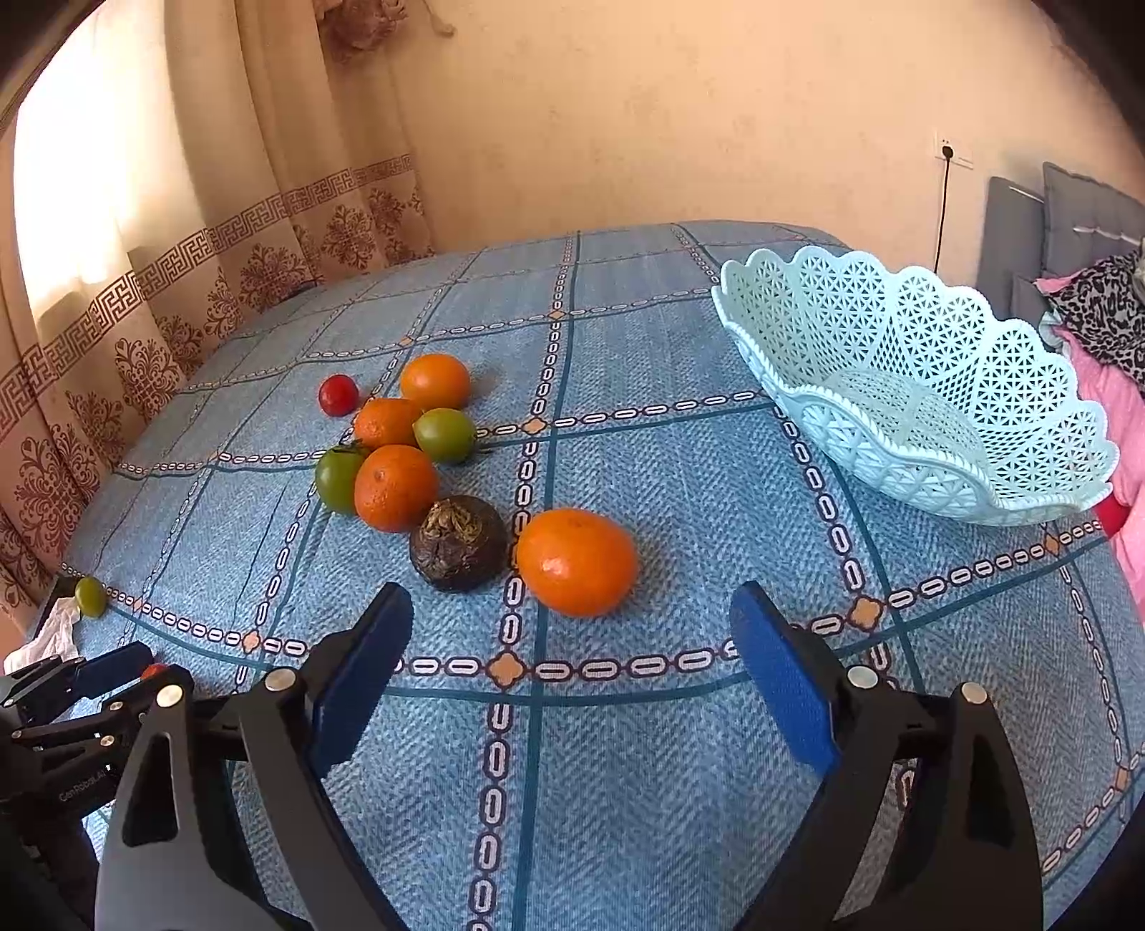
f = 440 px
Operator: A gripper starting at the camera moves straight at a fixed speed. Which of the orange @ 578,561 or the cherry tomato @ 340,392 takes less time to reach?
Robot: The orange
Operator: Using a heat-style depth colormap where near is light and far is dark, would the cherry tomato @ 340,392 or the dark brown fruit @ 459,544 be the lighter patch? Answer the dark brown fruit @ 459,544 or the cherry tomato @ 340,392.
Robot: The dark brown fruit
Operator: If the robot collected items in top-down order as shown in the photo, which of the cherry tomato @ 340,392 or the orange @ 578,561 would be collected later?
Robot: The orange
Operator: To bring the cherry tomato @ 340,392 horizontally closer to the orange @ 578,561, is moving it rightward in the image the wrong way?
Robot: No
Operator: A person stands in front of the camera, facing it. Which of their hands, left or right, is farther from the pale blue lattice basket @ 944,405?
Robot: Right
